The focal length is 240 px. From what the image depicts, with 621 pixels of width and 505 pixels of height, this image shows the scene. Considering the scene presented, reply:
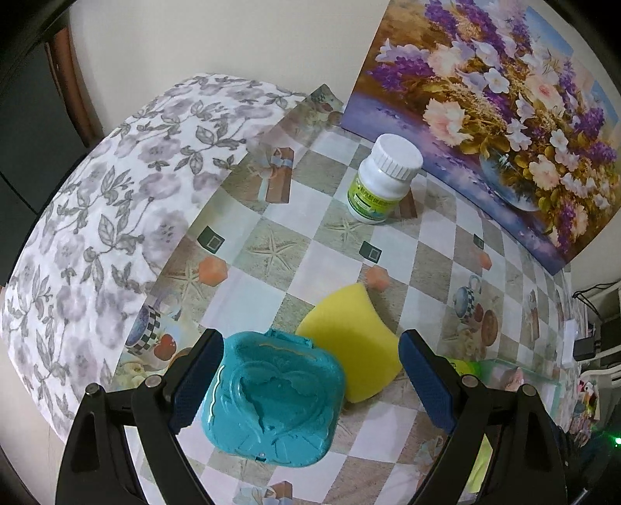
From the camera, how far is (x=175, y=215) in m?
0.245

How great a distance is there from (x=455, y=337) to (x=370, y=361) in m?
0.139

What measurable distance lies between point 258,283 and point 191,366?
15.8 centimetres

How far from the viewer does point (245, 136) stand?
1.012 feet

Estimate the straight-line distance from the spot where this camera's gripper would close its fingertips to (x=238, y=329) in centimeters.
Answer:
10.9

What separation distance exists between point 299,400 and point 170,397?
0.263ft

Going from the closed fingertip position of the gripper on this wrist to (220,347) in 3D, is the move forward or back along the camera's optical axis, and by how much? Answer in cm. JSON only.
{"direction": "back", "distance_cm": 2.7}

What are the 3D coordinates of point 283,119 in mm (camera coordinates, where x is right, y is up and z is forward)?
(-37, 212, 295)

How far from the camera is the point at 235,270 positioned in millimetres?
233

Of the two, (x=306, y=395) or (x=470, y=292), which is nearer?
(x=306, y=395)

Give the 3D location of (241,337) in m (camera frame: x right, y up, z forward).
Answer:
(-0.041, -0.042, 0.134)

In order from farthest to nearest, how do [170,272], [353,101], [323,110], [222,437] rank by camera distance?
[323,110] → [353,101] → [170,272] → [222,437]

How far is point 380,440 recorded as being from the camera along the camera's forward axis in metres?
0.193

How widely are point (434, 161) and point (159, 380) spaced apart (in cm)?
42.8

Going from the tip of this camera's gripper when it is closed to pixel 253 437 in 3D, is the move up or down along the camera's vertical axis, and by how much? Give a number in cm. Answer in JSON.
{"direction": "down", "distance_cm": 6.5}

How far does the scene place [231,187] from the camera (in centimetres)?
24.7

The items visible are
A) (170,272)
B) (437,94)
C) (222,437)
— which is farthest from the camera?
(437,94)

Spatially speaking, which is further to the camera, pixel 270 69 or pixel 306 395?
pixel 270 69

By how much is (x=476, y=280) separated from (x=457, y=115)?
0.825 feet

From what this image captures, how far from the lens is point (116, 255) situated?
0.212 meters

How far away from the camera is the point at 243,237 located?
0.807ft

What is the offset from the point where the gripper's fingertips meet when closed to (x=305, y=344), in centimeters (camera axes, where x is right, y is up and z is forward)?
(-0.2, -1.4, 1.2)

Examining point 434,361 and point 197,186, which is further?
point 197,186

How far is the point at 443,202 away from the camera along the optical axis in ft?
1.070

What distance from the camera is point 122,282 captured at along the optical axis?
20.4cm

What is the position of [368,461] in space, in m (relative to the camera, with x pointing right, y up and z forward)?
(0.062, -0.204, 0.182)

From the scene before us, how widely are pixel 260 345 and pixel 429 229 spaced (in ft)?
0.906
